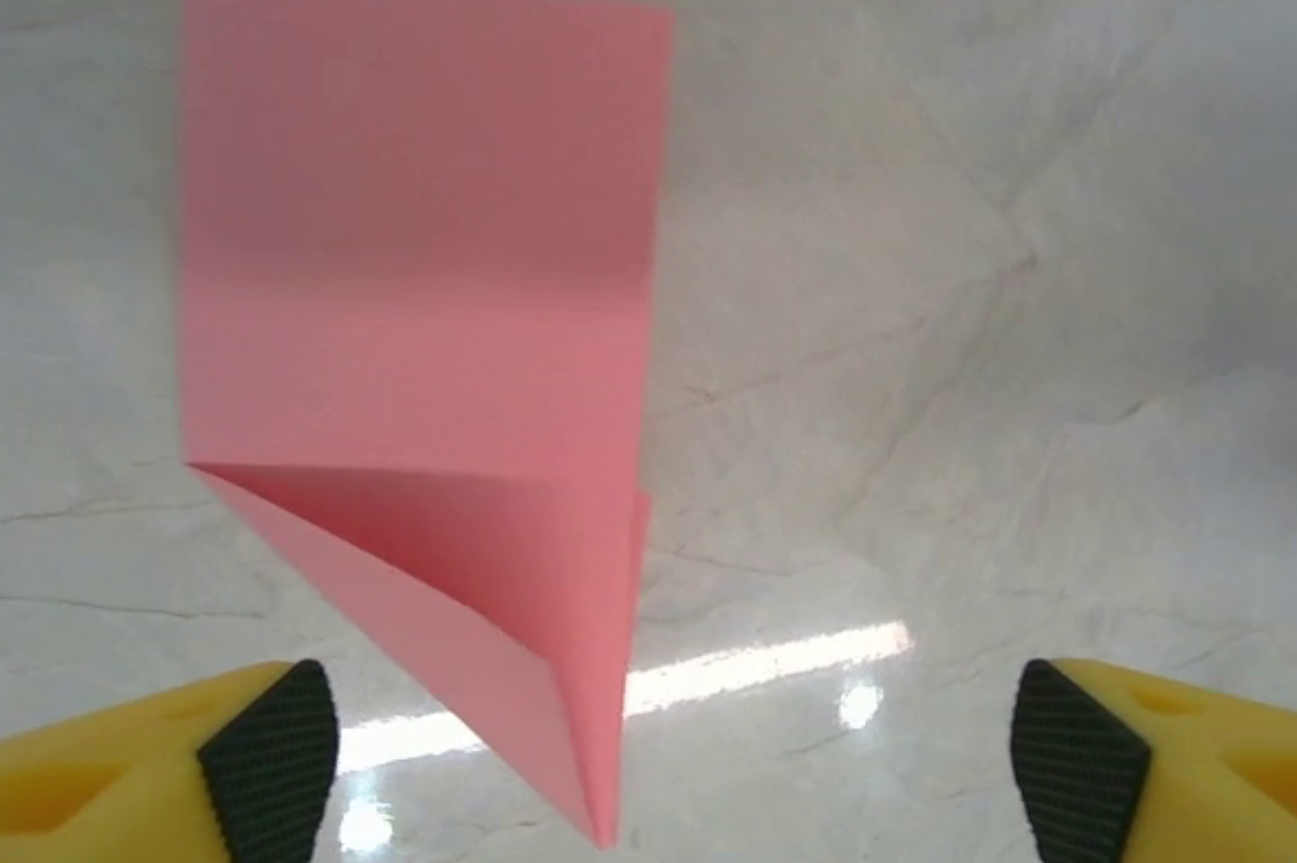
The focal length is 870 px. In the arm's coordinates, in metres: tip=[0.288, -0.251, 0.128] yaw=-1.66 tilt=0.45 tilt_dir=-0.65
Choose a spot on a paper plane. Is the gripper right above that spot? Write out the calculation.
Paper plane: at (437, 289)
Where the gripper would land: (546, 490)
Error right in the image: about -0.023 m
Error up in the image: about 0.047 m
Image right, in the arm's axes = (cos(yaw), sin(yaw)) = (cos(-1.66), sin(-1.66)) = (-0.089, -0.996)
Image up, in the arm's axes = (-sin(yaw), cos(yaw)) = (0.996, -0.089)
Move = error right * image right + error up * image up = -0.023 * (-0.089, -0.996) + 0.047 * (0.996, -0.089) = (0.049, 0.019) m
Goal = tip + move = (0.288, -0.251) + (0.049, 0.019) = (0.337, -0.232) m
Length of the move = sqrt(0.049^2 + 0.019^2) = 0.053 m
Lined up (within 0.02 m)? 0.053 >= 0.02, so no
